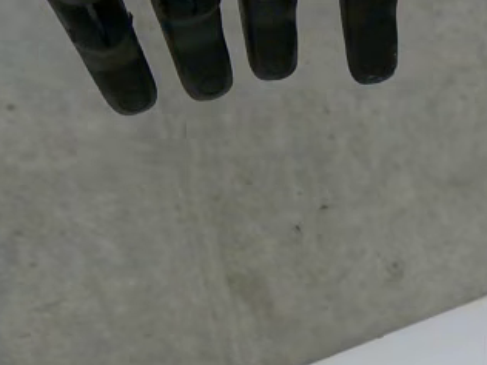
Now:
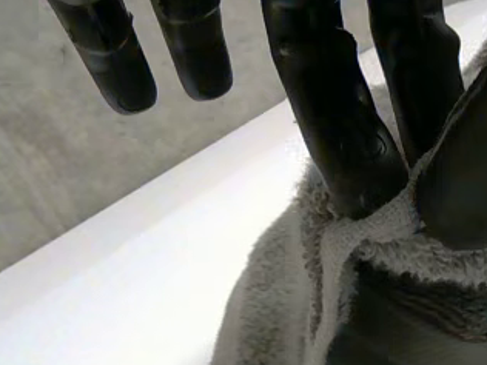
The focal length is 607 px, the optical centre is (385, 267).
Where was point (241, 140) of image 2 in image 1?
[426, 339]
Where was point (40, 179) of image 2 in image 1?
[242, 335]
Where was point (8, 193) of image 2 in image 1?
[213, 342]
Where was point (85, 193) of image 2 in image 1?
[274, 355]
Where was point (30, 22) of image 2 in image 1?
[279, 201]
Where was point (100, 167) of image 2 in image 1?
[294, 334]
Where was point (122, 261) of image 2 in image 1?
out of view
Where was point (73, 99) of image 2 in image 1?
[291, 270]
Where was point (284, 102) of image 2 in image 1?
[469, 305]
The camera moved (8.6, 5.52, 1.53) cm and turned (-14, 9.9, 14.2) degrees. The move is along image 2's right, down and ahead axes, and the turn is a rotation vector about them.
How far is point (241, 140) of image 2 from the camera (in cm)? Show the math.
Same point in image 1: (426, 339)
Lens distortion: small
Without the rotation = (426, 339) rotated by (14, -9.9, -14.2) degrees = (319, 192)
Shift in x = 319 - 241 = 78 px
Pixels from centre = 319 - 385 = -66 px
Depth = (focal length * move right - pixels from centre * move ahead) / shift = (607 * 8.6 - (-66) * 1.53) / 78 = (5220.2 - (-100.98)) / 78 = 5321.18 / 78 = 68.2 cm
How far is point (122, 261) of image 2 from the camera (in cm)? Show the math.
Same point in image 1: out of view, so can't triangulate
Depth ≈ 48.3 cm
